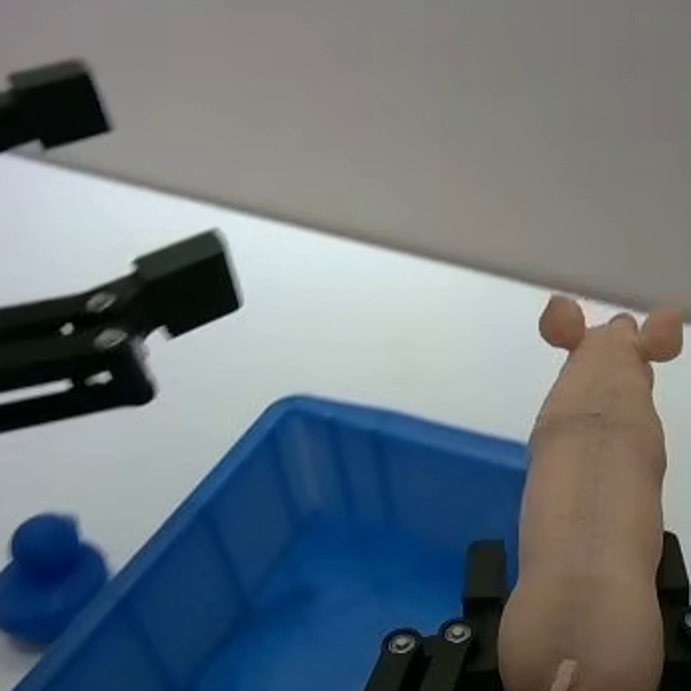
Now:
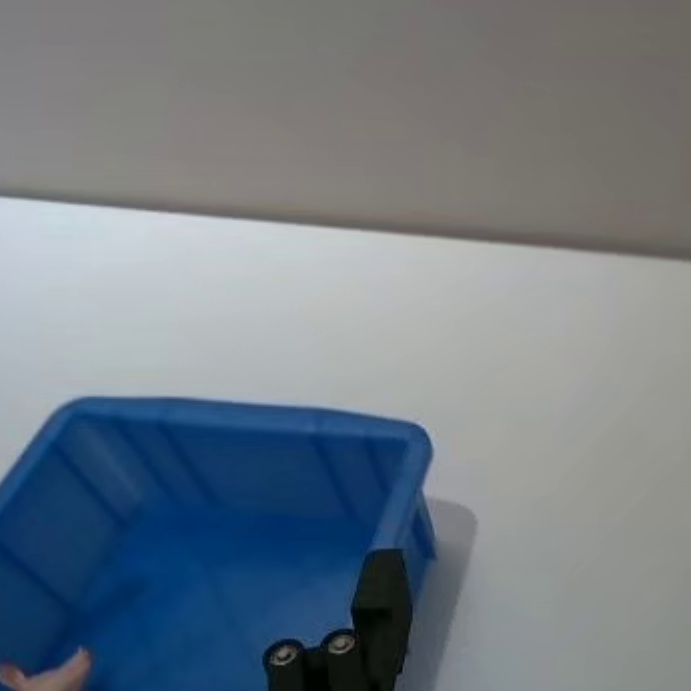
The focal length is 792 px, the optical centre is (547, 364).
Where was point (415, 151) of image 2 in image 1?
[615, 220]
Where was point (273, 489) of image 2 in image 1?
[460, 520]
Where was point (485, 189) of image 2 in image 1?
[675, 268]
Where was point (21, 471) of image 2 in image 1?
[238, 454]
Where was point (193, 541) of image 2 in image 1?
[367, 558]
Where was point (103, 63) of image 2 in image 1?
[336, 93]
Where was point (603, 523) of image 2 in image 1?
out of view
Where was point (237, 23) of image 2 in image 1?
[477, 75]
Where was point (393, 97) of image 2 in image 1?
[609, 166]
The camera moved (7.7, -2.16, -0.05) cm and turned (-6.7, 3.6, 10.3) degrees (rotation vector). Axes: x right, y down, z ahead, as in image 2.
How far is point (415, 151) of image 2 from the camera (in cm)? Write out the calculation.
In image 1: (615, 220)
Lens distortion: small
With the camera's turn undone = (615, 220) rotated by (6.7, -3.6, -10.3) degrees = (531, 117)
Parallax in x = 531 − 415 = 116 px
Pixels from centre = 531 − 547 = -16 px
Depth = (focal length × move right − pixels from centre × move ahead) ÷ parallax = (792 × 7.7 − (-16) × (-0.05)) ÷ 116 = (6098.4 − 0.8) ÷ 116 = 6097.6 ÷ 116 = 52.6 cm
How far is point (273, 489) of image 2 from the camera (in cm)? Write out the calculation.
In image 1: (460, 520)
Lens distortion: small
With the camera's turn undone = (460, 520) rotated by (6.7, -3.6, -10.3) degrees = (432, 444)
Parallax in x = 432 − 273 = 159 px
Pixels from centre = 432 − 547 = -115 px
Depth = (focal length × move right − pixels from centre × move ahead) ÷ parallax = (792 × 7.7 − (-115) × (-0.05)) ÷ 159 = (6098.4 − 5.75) ÷ 159 = 6092.65 ÷ 159 = 38.3 cm
